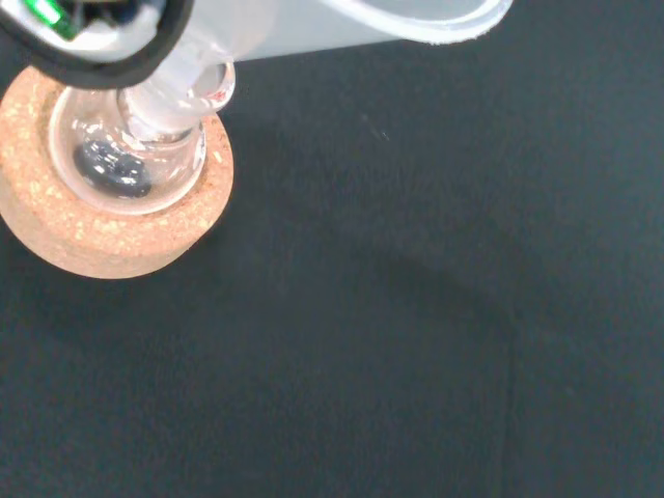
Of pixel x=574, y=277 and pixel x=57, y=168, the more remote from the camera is pixel x=574, y=277.
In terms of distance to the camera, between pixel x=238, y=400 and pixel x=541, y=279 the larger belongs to pixel x=541, y=279.
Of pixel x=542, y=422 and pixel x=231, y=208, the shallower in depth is pixel x=231, y=208.
